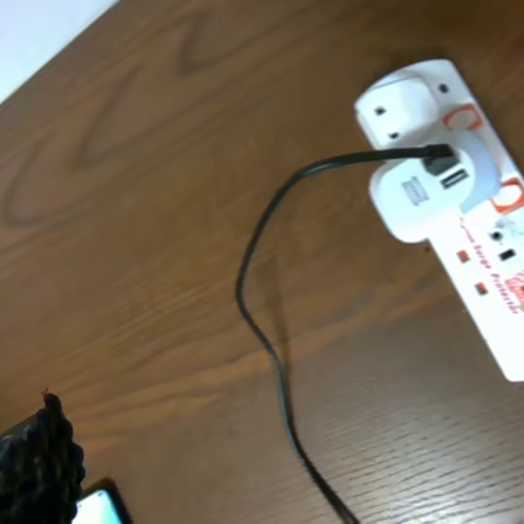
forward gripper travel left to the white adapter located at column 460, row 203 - 7 inches.
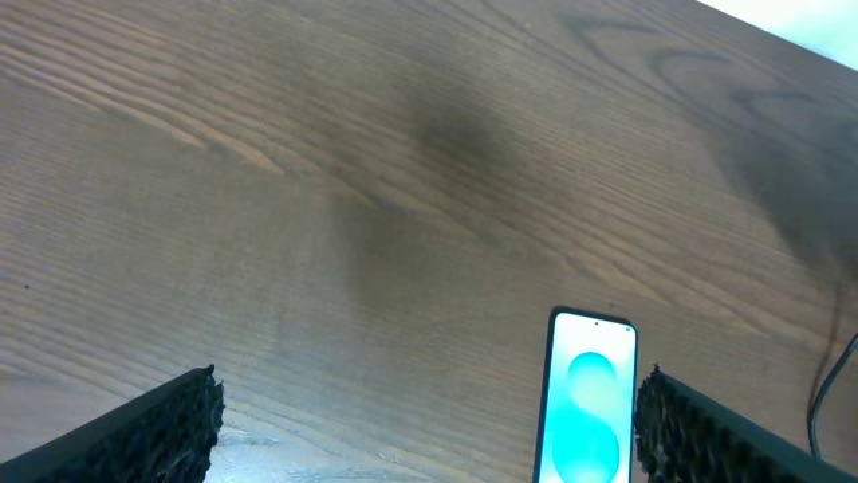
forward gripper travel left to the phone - 8 inches.
